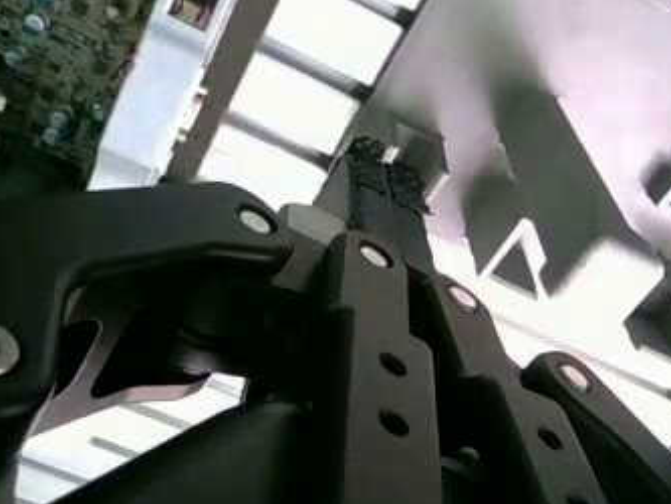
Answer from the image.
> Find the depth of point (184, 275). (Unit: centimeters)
10.3 centimeters.
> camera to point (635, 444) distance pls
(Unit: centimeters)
11.0 centimeters.
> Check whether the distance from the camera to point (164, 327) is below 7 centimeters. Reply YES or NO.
NO.
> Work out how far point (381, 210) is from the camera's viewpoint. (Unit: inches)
5.7 inches.
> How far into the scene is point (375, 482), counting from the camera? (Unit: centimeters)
7.3 centimeters.
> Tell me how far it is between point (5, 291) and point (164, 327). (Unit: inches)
1.2 inches.
